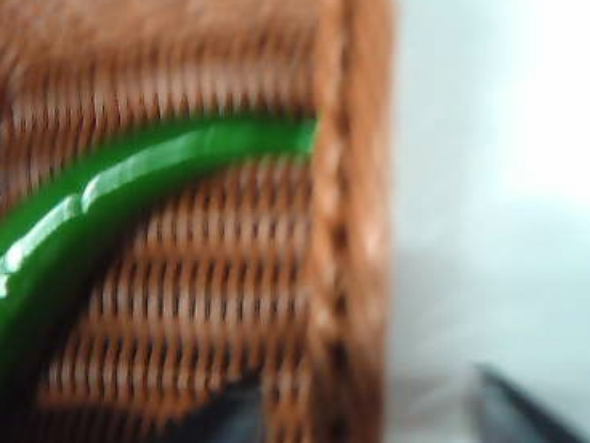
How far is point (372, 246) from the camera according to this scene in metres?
0.139

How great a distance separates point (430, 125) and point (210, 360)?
0.092m

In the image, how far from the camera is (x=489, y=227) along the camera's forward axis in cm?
19.2

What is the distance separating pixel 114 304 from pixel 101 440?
4.0 cm

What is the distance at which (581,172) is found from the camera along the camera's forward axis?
0.599 feet

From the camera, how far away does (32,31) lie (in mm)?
241

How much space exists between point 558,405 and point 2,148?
0.199 m

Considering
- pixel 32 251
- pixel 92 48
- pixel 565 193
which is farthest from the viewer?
pixel 92 48

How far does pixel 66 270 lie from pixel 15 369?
0.033m

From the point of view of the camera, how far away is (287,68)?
210 millimetres

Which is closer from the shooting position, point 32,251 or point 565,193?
point 565,193

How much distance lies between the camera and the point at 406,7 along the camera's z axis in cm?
21.3

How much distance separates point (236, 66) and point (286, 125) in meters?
0.034

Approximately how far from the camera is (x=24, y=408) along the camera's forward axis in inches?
9.08

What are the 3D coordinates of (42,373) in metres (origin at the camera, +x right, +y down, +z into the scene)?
(-0.077, 0.047, 0.230)

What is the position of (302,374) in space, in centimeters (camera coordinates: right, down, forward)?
(0.2, 4.3, 20.1)

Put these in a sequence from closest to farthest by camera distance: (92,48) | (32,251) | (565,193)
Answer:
(565,193), (32,251), (92,48)

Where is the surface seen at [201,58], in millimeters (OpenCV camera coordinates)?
(-28, -49, 223)

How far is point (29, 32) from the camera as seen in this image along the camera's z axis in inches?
9.52

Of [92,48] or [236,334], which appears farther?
[92,48]

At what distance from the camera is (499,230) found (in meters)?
0.191

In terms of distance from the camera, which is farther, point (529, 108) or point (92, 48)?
point (92, 48)

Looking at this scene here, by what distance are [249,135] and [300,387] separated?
0.070 metres
